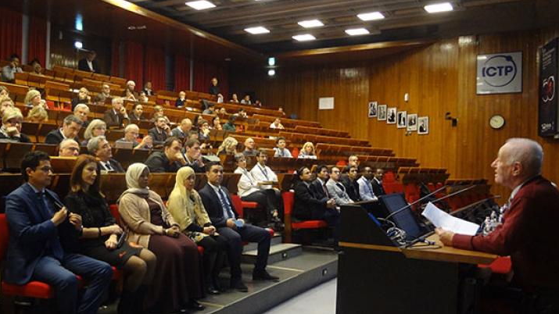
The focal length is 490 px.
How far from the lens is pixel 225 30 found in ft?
41.9

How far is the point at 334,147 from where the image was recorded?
1038 cm

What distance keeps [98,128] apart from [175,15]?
24.9 feet

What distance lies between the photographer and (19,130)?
14.8 ft

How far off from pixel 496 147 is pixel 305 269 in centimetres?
777

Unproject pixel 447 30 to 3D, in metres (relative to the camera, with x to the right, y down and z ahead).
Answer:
(3.95, -2.99, 11.48)

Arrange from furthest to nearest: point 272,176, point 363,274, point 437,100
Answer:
1. point 437,100
2. point 272,176
3. point 363,274

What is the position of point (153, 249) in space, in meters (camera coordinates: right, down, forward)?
(-0.81, 0.60, 3.14)

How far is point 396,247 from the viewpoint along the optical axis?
2278mm

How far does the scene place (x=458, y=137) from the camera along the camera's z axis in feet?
36.5

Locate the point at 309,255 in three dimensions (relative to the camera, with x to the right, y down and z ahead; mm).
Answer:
(324, 1044, 5196)

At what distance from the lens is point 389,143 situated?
41.9ft

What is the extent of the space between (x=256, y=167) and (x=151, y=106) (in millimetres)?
3640

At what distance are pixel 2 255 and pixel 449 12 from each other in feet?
34.0

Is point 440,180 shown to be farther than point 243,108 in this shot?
No

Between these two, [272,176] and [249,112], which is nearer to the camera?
[272,176]

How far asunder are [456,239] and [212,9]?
32.4 ft

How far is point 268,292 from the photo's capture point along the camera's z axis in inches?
148

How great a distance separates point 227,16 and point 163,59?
3090mm

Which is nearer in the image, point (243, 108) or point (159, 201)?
point (159, 201)

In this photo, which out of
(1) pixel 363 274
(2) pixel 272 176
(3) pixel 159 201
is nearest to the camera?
(1) pixel 363 274

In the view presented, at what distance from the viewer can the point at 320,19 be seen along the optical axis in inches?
443

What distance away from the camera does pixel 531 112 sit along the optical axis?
1032cm
